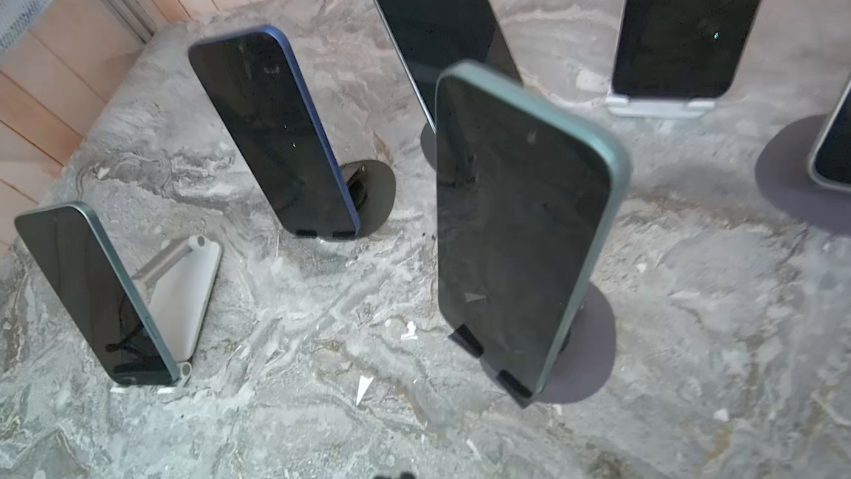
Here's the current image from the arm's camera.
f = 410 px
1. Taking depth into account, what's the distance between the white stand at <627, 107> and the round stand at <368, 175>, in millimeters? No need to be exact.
around 212 mm
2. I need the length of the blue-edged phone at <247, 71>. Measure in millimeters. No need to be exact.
around 144 mm
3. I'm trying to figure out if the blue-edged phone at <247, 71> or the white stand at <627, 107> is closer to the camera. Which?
the blue-edged phone
